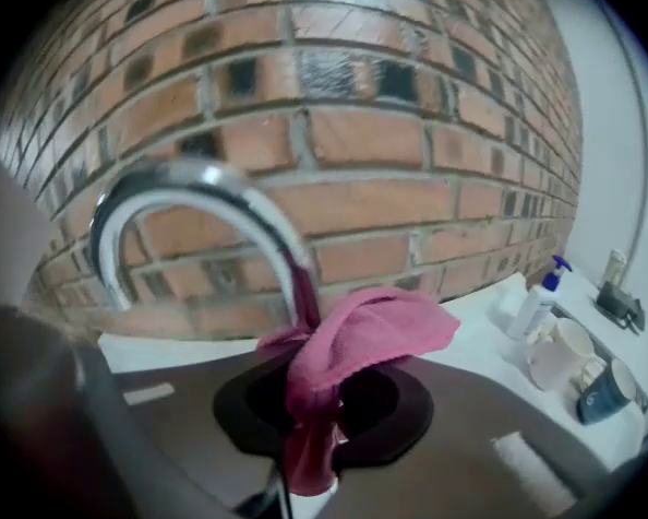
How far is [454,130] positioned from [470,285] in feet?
0.843

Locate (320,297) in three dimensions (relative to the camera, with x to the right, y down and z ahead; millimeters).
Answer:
(-5, 45, 190)

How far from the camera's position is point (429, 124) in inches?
4.66

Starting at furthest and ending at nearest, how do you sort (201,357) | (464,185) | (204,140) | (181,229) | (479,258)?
1. (479,258)
2. (201,357)
3. (464,185)
4. (181,229)
5. (204,140)

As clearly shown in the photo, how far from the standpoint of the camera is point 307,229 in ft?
0.495

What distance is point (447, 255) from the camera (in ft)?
0.642

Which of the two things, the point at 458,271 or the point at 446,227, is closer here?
the point at 446,227

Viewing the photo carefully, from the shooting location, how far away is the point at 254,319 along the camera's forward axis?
7.52 inches

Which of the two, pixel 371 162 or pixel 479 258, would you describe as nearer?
pixel 371 162

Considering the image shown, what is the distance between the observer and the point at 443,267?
0.668ft

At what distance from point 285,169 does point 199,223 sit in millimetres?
93

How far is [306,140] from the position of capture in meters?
0.116

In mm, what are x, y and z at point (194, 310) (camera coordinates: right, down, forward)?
(-163, 64, 172)

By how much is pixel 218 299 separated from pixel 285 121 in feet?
0.626

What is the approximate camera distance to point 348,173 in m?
0.133

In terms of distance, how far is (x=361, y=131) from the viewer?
0.388ft

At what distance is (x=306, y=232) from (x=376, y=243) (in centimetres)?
7.6
